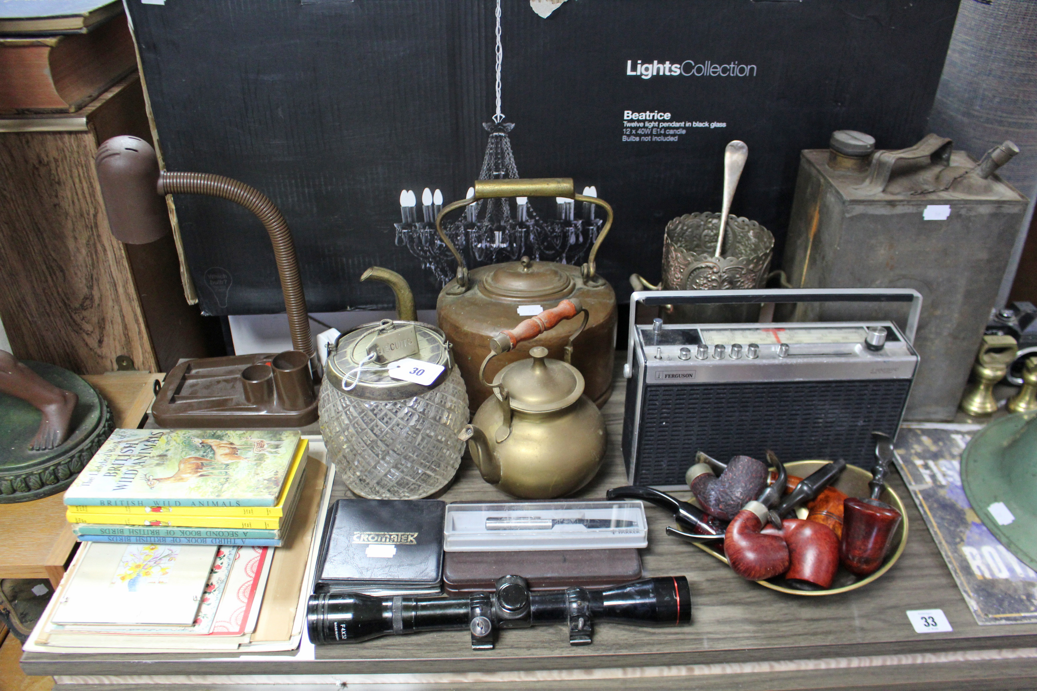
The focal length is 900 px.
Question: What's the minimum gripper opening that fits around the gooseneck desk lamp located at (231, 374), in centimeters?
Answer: Maybe 20.0 centimeters.

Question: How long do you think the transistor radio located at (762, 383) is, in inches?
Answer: Looks like 10.1 inches.

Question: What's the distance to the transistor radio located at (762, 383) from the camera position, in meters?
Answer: Its depth is about 0.764 meters.

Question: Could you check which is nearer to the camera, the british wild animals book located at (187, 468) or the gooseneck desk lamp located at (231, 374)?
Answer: The nearer one is the british wild animals book.

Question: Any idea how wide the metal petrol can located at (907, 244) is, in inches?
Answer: Looks like 9.3 inches.

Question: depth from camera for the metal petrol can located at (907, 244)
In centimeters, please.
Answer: Around 80.5 centimeters.

